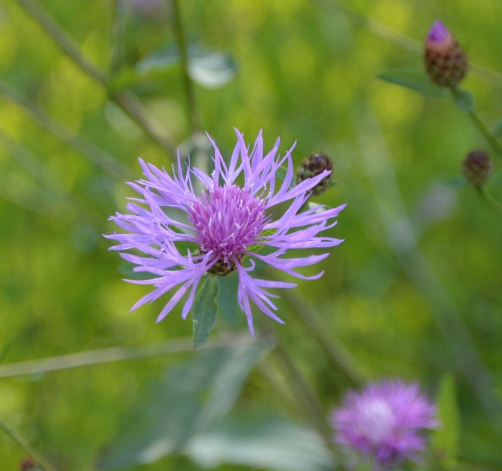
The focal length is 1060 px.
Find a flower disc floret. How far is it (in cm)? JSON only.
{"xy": [227, 221], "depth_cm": 20.0}
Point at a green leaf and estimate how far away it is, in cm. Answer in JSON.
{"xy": [183, 405], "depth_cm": 27.2}
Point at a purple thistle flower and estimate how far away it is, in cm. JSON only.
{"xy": [222, 226], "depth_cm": 20.0}
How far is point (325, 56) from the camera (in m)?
0.349
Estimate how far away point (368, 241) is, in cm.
34.9
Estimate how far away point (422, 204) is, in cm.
35.7
